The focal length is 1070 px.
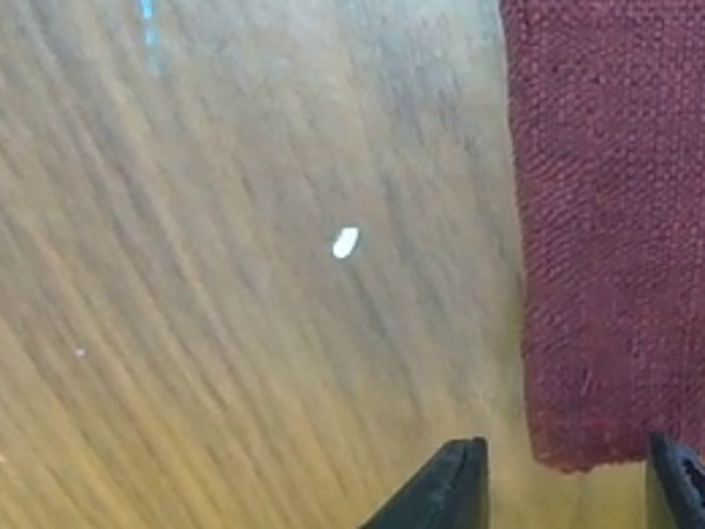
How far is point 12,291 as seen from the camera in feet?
0.57

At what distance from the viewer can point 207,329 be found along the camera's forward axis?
6.64 inches

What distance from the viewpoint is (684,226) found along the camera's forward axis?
13.4 centimetres

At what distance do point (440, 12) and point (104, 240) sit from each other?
0.206ft

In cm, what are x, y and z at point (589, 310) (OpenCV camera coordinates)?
(3.3, 0.6, 14.5)

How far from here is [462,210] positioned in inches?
5.67

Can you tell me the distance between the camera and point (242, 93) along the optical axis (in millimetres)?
143

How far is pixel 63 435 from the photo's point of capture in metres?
0.19

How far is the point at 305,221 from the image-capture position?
0.15 meters

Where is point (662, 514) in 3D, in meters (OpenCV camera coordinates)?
(0.033, 0.027, 0.111)

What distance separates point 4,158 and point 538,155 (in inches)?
2.94

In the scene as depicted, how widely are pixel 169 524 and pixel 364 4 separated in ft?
0.35

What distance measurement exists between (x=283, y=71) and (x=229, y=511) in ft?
0.28

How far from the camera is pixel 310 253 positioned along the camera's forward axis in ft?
0.51

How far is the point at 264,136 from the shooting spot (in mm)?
146

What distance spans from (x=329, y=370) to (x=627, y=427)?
4.6cm

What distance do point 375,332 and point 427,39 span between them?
47mm

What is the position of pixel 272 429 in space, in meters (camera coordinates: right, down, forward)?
(-0.012, 0.027, 0.178)
